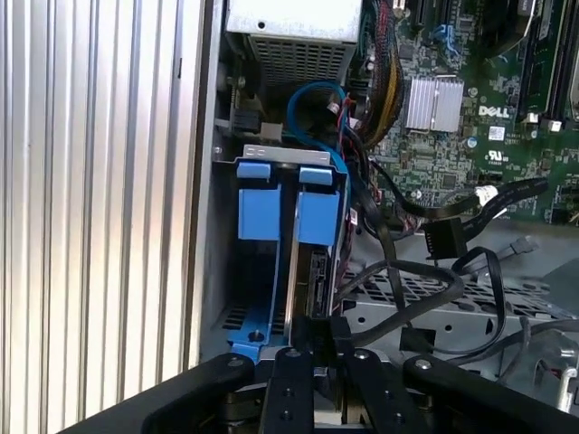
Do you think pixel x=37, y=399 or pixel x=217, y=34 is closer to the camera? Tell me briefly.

Going with pixel x=217, y=34.

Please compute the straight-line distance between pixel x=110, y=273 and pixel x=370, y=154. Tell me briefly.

Close to 27.7 centimetres.

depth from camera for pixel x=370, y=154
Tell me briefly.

About 31.1 centimetres.

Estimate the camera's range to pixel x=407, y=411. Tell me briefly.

7.8 centimetres or so.

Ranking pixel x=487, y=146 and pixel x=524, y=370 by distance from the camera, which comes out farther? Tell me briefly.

Pixel x=487, y=146 is the farther one.

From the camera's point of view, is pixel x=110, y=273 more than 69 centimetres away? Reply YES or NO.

NO.

